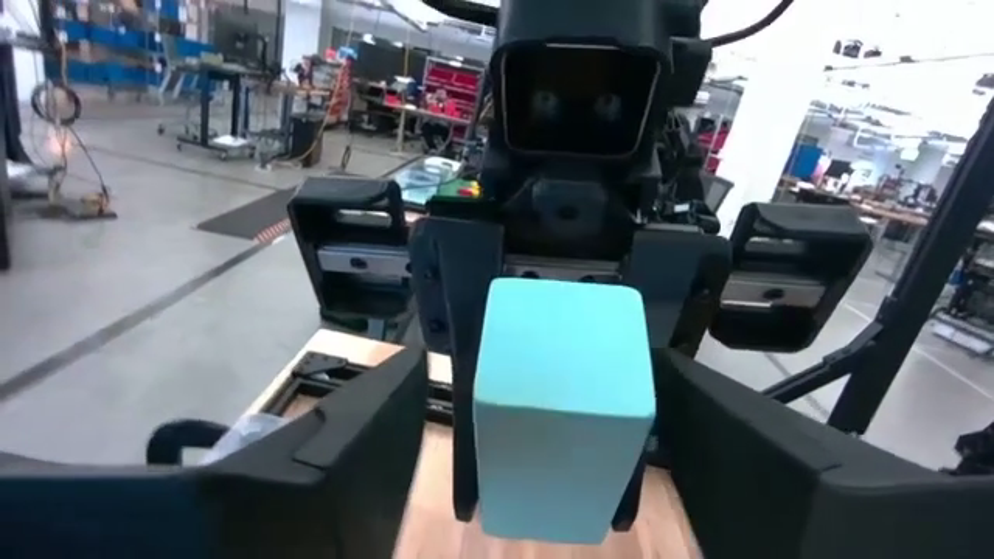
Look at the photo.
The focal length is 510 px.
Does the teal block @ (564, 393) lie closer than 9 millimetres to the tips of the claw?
no

